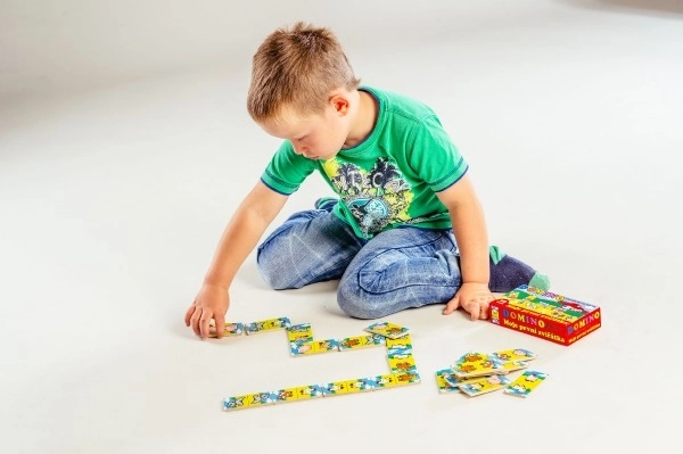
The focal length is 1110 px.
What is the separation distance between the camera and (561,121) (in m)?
3.77

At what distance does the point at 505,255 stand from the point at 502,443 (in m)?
0.73

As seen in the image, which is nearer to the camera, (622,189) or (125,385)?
(125,385)

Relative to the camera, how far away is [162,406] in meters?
2.20

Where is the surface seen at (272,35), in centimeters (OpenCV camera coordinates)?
(-14, -40, 233)

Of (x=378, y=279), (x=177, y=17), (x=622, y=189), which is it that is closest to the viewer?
(x=378, y=279)

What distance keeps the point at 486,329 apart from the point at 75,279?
3.71ft

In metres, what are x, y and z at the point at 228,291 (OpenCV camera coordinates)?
(-0.27, 0.15, 2.65)

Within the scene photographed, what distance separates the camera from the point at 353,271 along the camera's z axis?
252 cm

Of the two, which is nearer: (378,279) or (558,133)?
(378,279)

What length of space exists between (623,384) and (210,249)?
129 cm

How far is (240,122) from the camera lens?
4230 mm

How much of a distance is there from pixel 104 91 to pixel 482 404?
322 centimetres

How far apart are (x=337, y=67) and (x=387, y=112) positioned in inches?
7.4

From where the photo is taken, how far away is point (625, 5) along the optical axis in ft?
17.4

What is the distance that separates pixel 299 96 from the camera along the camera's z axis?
2240 millimetres

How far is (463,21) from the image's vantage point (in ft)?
17.5

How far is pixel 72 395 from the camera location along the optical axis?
89.9 inches

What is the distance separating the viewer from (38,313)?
2.72 m

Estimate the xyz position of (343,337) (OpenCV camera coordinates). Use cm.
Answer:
(0, 24, 243)

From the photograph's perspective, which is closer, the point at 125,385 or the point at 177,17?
the point at 125,385

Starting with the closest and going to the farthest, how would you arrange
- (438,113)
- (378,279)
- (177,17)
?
(378,279) → (438,113) → (177,17)

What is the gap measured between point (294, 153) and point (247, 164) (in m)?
1.17
